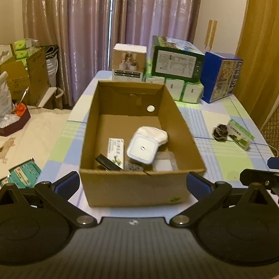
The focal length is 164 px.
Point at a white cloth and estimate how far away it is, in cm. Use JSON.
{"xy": [155, 134], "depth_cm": 44.5}
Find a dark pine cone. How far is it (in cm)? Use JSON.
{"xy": [220, 132], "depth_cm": 51.1}
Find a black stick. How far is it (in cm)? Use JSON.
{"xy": [108, 163], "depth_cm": 36.8}
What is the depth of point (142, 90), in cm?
50.9
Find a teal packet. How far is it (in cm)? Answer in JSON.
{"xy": [21, 175], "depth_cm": 59.5}
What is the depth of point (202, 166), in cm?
27.1
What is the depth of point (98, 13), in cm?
123.8
